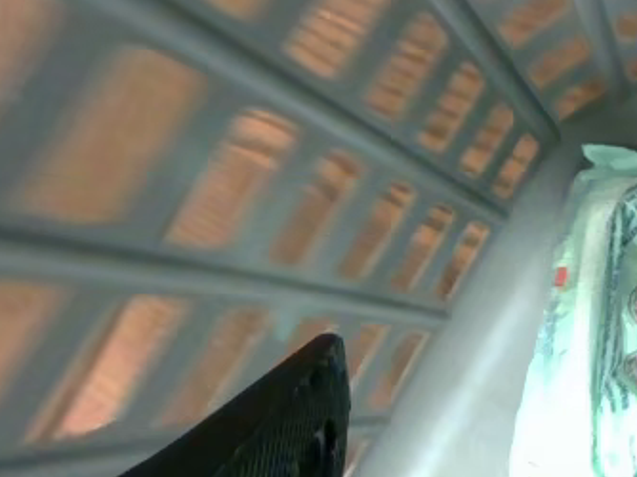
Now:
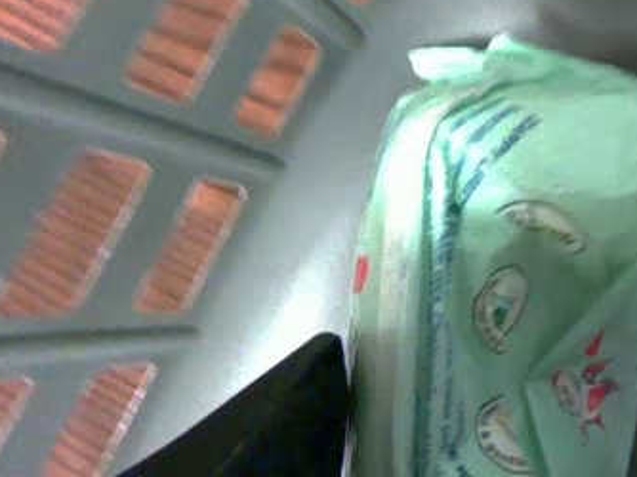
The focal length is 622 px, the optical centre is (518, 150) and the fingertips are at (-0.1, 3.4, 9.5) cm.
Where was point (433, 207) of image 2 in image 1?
[615, 240]
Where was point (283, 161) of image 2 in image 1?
[508, 213]
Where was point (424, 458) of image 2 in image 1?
[600, 379]
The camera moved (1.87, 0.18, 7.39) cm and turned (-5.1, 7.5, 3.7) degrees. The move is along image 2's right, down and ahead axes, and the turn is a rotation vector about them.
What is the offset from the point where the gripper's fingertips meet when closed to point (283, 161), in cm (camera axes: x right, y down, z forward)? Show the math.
In image 1: (508, 213)
Lens distortion: small
With the camera's turn undone = (508, 213) rotated by (5.1, -7.5, -3.7) degrees = (429, 161)
Shift in x = 429 − 283 = 146 px
Pixels from centre = 429 − 518 = -89 px
Depth = (focal length × move right − pixels from centre × move ahead) ÷ shift = (622 × 1.87 − (-89) × 7.39) ÷ 146 = (1163.14 − (-657.71)) ÷ 146 = 1820.85 ÷ 146 = 12.5 cm
Right of the camera = (x − centre x) × depth ÷ focal length = (283 − 518) × 12.5 ÷ 622 = -4.7 cm
Down from the camera = (y − centre y) × depth ÷ focal length = (161 − 150) × 12.5 ÷ 622 = 0.2 cm
Offset = (right, down, depth) − fingertips = (-4.7, 0.2, 12.5) − (-0.1, 3.4, 9.5) = (-4.6, -3.2, 3.0) cm
Between the fingers? no
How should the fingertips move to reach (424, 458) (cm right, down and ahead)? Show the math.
In image 1: (600, 379)
Lens distortion: small
With the camera's turn undone = (600, 379) rotated by (5.1, -7.5, -3.7) degrees = (529, 313)
Shift in y = 313 − 458 = -145 px
Pixels from centre = 313 − 150 = 163 px
Depth = (focal length × move down − pixels from centre × move ahead) ÷ shift = (622 × 0.18 − 163 × 7.39) ÷ (-145) = (111.96 − 1204.57) ÷ (-145) = -1092.61 ÷ (-145) = 7.5 cm
Right of the camera = (x − centre x) × depth ÷ focal length = (424 − 518) × 7.5 ÷ 622 = -1.1 cm
Down from the camera = (y − centre y) × depth ÷ focal length = (458 − 150) × 7.5 ÷ 622 = 3.7 cm
Offset = (right, down, depth) − fingertips = (-1.1, 3.7, 7.5) − (-0.1, 3.4, 9.5) = (-1.0, 0.3, -2.0) cm
Between the fingers? yes
